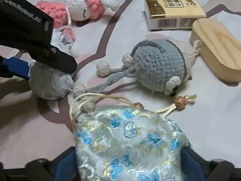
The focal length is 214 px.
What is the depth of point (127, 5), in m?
0.306
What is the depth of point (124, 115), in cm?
13.6
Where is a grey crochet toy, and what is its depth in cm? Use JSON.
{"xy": [158, 68], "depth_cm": 18.0}
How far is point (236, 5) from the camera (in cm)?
29.5
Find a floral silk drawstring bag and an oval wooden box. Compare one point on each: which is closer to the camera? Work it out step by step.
Floral silk drawstring bag: pixel (129, 153), depth: about 12.2 cm
Oval wooden box: pixel (219, 49), depth: about 21.5 cm
Depths: 12.2 < 21.5
Answer: floral silk drawstring bag
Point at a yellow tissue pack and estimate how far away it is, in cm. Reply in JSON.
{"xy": [172, 12], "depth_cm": 25.0}
